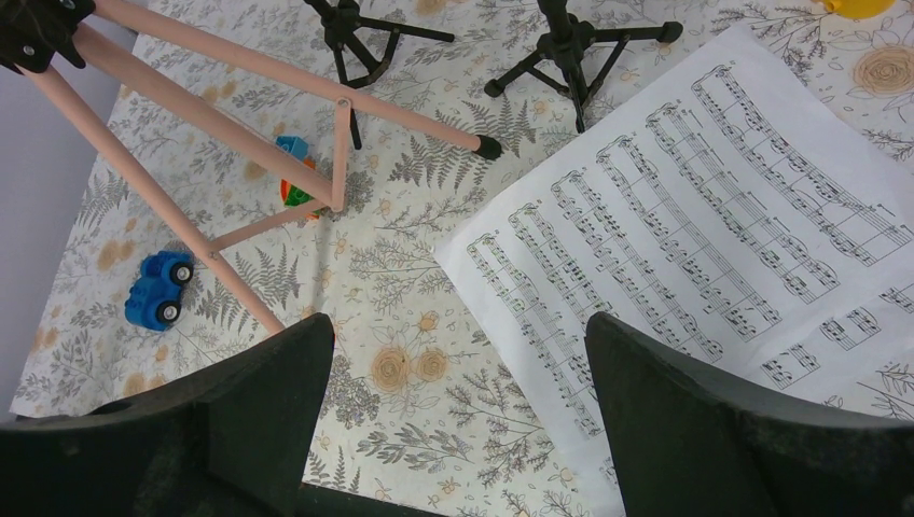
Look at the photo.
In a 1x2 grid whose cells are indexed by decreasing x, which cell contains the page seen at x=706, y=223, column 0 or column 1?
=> Column 0.
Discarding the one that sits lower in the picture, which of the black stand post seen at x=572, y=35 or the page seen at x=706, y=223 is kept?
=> The black stand post.
